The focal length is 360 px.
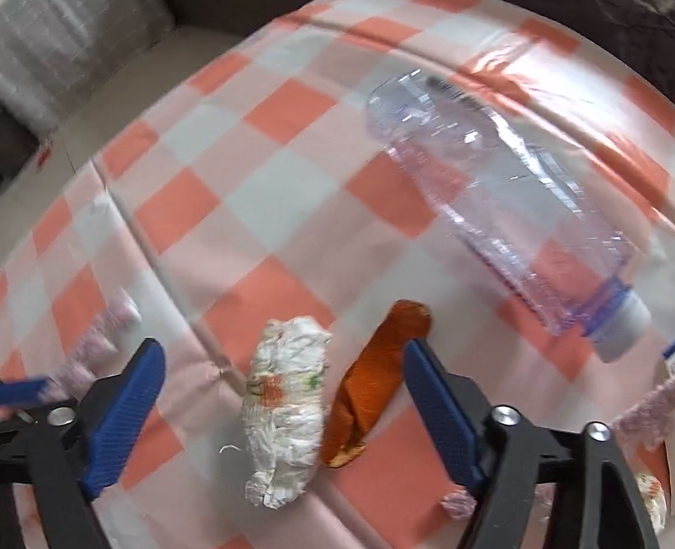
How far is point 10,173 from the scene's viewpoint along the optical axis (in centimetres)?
82.7

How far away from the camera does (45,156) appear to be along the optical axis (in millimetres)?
828

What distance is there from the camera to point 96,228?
0.245 meters

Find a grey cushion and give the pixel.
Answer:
(65, 27)

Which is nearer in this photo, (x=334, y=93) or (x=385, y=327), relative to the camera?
(x=385, y=327)

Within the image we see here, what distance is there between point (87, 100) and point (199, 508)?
129.0cm

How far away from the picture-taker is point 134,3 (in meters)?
0.783

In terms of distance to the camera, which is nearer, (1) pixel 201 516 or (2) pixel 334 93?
(1) pixel 201 516

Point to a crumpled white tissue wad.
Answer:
(286, 419)

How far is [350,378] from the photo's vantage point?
0.154 meters

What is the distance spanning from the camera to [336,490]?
0.147m

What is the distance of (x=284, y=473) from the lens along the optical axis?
5.25 inches

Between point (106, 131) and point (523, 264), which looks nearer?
point (523, 264)

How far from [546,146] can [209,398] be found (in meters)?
0.244

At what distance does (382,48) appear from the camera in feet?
0.807

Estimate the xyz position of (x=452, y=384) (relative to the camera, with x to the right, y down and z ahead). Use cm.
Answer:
(3.2, 3.0, 9.2)

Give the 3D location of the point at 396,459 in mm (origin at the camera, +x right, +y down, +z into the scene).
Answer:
(29, 85, 149)

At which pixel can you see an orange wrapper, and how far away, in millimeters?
[374, 384], 152 millimeters

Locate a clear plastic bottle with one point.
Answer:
(508, 214)

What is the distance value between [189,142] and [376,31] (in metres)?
0.187
